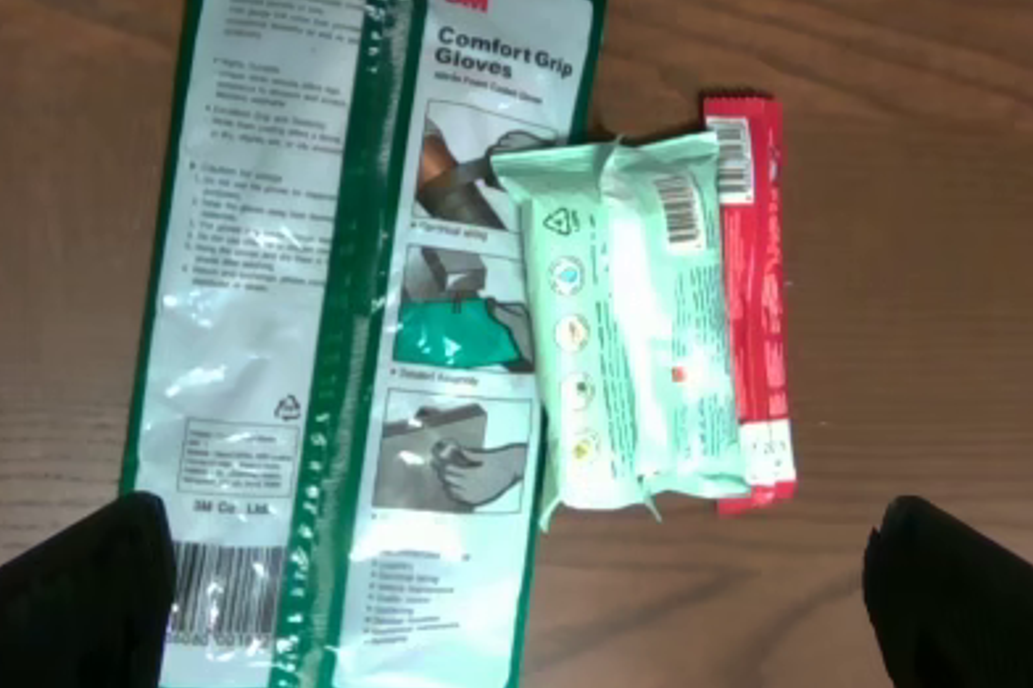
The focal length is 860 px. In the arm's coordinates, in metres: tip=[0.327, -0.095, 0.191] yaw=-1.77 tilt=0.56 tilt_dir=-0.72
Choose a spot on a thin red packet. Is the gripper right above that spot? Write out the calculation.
Thin red packet: at (739, 117)
Going straight down, the gripper lands at: (336, 360)
Offset right in the picture ≈ 0.147 m
Offset up in the picture ≈ 0.087 m
Picture right, in the arm's axes = (cos(yaw), sin(yaw)) = (cos(-1.77), sin(-1.77)) = (-0.198, -0.980)
Picture up, in the arm's axes = (-sin(yaw), cos(yaw)) = (0.980, -0.198)
Move = offset right × picture right + offset up × picture up = 0.147 × (-0.198, -0.980) + 0.087 × (0.980, -0.198) = (0.056, -0.161) m
Goal = tip + move = (0.327, -0.095) + (0.056, -0.161) = (0.383, -0.256) m
Length of the move = √(0.056² + (-0.161)²) = 0.170 m
Lined up (within 0.02 m)? 0.170 ≥ 0.02, so no
